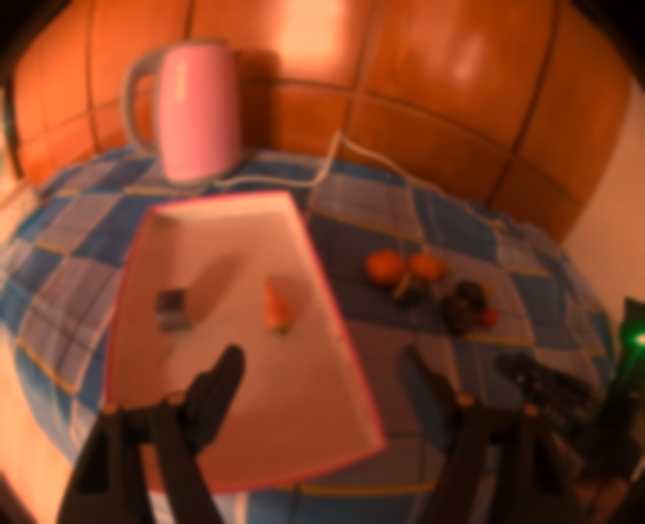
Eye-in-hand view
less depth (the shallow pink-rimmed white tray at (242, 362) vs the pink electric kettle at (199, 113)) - The shallow pink-rimmed white tray
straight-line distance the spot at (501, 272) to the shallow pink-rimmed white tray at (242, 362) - 41.8 cm
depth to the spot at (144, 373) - 15.6 cm
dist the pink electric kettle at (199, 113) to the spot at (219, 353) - 32.3 cm
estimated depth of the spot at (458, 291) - 26.3 cm
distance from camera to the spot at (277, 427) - 15.3 cm
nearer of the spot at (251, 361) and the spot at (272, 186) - The spot at (251, 361)
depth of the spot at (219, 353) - 18.3 cm
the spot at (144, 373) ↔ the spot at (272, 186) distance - 31.2 cm
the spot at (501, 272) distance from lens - 33.8 cm
